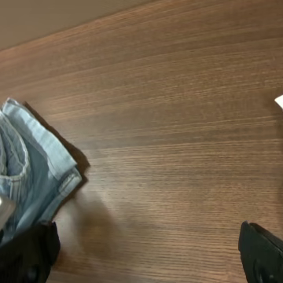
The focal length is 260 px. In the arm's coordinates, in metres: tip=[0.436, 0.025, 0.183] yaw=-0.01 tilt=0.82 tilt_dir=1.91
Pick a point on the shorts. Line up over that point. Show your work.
Shorts: at (26, 160)
Where the gripper would land: (212, 229)
Error right in the image ≈ -0.240 m
Error up in the image ≈ 0.086 m
Image right, in the arm's axes = (cos(yaw), sin(yaw)) = (cos(-0.01), sin(-0.01)) = (1.000, -0.010)
Image up, in the arm's axes = (-sin(yaw), cos(yaw)) = (0.010, 1.000)
Move = error right × image right + error up × image up = -0.240 × (1.000, -0.010) + 0.086 × (0.010, 1.000) = (-0.239, 0.088) m
New position = tip + move = (0.436, 0.025) + (-0.239, 0.088) = (0.197, 0.113) m
Length of the move = √((-0.239)² + 0.088²) = 0.255 m
Lined up before moving (within 0.02 m)? 0.255 ≥ 0.02, so no
